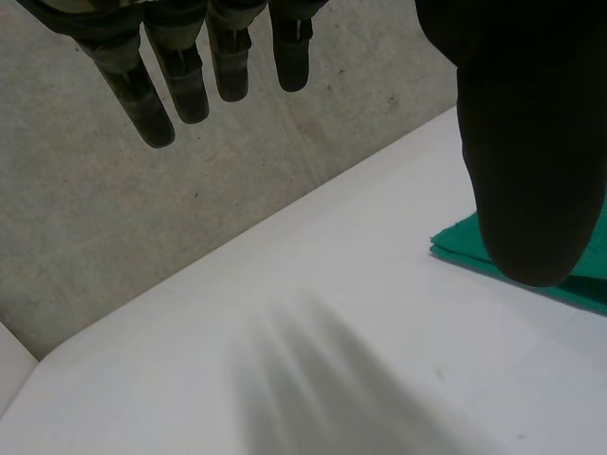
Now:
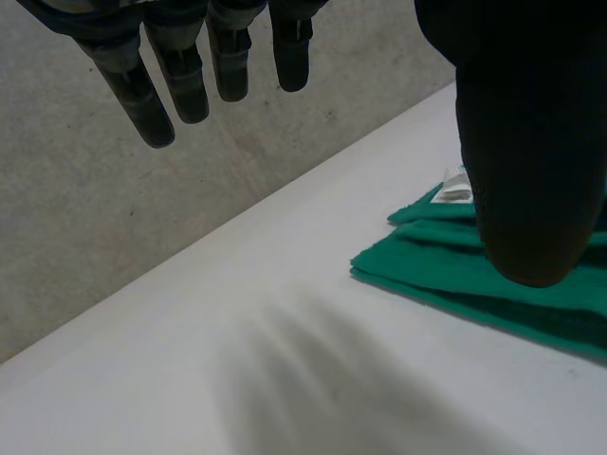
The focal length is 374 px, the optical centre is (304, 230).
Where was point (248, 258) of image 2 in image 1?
[316, 240]
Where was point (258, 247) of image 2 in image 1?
[324, 231]
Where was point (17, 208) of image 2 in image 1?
[95, 187]
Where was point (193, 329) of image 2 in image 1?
[267, 306]
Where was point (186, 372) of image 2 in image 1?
[266, 346]
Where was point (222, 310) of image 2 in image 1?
[295, 289]
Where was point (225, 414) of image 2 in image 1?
[315, 387]
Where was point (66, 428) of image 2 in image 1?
[152, 392]
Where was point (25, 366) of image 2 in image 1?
[101, 334]
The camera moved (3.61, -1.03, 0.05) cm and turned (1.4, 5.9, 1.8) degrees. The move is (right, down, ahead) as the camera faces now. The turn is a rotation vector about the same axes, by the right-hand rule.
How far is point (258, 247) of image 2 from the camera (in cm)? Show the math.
Match in image 1: (324, 231)
Lens distortion: small
With the camera's turn undone = (324, 231) rotated by (-1.4, -5.9, -1.8) degrees = (286, 240)
Parallax in x = 286 - 258 = 28 px
Pixels from centre = 286 - 304 = -18 px
Depth = (focal length * move right - pixels from centre * move ahead) / parallax = (374 * 3.61 - (-18) * 0.05) / 28 = (1350.14 - (-0.9)) / 28 = 1351.04 / 28 = 48.3 cm
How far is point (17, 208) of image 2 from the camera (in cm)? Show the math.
Match in image 1: (95, 187)
Lens distortion: small
With the camera's turn undone = (95, 187) rotated by (-1.4, -5.9, -1.8) degrees = (41, 201)
Parallax in x = 41 - 17 = 24 px
Pixels from centre = 41 - 304 = -263 px
Depth = (focal length * move right - pixels from centre * move ahead) / parallax = (374 * 3.61 - (-263) * 0.05) / 24 = (1350.14 - (-13.15)) / 24 = 1363.29 / 24 = 56.8 cm
